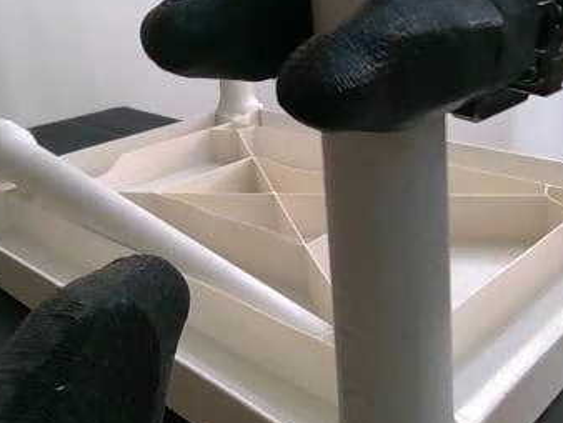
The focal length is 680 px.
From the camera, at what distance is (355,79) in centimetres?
11.2

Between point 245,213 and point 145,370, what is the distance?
35.1cm

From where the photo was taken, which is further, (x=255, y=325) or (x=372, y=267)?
(x=255, y=325)

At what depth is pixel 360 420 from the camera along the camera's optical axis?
7.51 inches

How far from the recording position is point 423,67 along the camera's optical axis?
118 millimetres

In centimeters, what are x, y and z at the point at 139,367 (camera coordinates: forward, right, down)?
(8.4, -1.7, 1.8)

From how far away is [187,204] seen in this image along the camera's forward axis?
43.7 cm

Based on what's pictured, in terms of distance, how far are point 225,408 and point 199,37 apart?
0.149 meters

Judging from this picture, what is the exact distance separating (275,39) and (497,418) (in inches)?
6.89

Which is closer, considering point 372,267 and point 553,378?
point 372,267

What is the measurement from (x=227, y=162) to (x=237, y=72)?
455 millimetres

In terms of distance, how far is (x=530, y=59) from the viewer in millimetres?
151

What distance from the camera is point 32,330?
0.249 feet

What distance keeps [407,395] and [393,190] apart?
58 millimetres

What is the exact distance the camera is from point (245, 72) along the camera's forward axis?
0.548ft

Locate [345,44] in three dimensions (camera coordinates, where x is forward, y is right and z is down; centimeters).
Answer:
(11.6, 1.1, -2.9)

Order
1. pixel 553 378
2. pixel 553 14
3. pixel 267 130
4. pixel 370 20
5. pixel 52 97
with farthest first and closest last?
pixel 52 97, pixel 267 130, pixel 553 378, pixel 553 14, pixel 370 20

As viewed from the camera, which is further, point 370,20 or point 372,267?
point 372,267

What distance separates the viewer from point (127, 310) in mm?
85

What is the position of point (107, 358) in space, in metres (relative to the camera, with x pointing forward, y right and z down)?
(0.078, -0.019, 0.016)

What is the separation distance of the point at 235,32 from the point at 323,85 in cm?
5.4

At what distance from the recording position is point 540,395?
0.919 ft

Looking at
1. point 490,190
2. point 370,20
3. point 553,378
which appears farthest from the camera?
point 490,190
